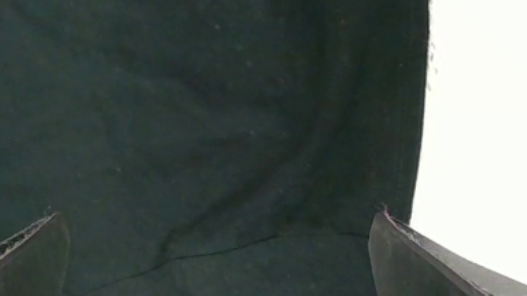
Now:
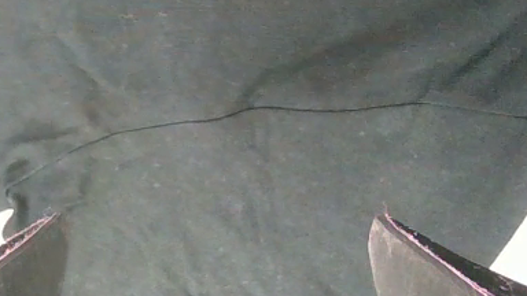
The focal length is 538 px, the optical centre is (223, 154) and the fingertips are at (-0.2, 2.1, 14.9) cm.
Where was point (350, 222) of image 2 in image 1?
out of view
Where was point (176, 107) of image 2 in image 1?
[115, 268]
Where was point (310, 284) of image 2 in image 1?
out of view
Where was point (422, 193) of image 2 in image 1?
out of view
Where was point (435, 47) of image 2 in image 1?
[272, 194]
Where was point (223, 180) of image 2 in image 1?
out of view
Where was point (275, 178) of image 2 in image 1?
out of view
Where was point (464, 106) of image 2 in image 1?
[306, 232]
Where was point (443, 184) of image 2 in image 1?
[316, 294]
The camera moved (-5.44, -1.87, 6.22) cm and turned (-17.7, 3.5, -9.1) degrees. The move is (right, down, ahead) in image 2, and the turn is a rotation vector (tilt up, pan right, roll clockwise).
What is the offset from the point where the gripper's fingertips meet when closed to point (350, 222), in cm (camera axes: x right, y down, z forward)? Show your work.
Same point in image 1: out of view, so can't triangulate
Estimated depth: about 20.5 cm
Right of the camera = (x - centre x) * depth / focal length = (350 - 223) * 20.5 / 538 = 4.8 cm
Down from the camera = (y - centre y) * depth / focal length = (222 - 154) * 20.5 / 538 = 2.6 cm
From the fingertips = (right, down, depth) - fingertips = (4.8, 2.6, 20.5) - (-0.2, 2.1, 14.9) = (5.0, 0.5, 5.6) cm
Between the fingers? no
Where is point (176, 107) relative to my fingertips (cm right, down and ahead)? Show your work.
Same point in image 1: (115, 268)
Lens distortion: small
Without the rotation = (115, 268) rotated by (17.7, -3.5, 9.1) degrees = (78, 80)
Disparity in x = 78 - 176 = -98 px
Pixels from centre = 78 - 223 = -145 px
Depth = (focal length * move right - pixels from centre * move ahead) / disparity = (538 * (-5.44) - (-145) * 6.22) / (-98) = (-2926.72 - (-901.9)) / (-98) = -2024.82 / (-98) = 20.7 cm
Right of the camera = (x - centre x) * depth / focal length = (176 - 223) * 20.7 / 538 = -1.8 cm
Down from the camera = (y - centre y) * depth / focal length = (107 - 154) * 20.7 / 538 = -1.8 cm
From the fingertips = (right, down, depth) - fingertips = (-1.8, -1.8, 20.7) - (-0.2, 2.1, 14.9) = (-1.6, -3.9, 5.8) cm
Between the fingers? no
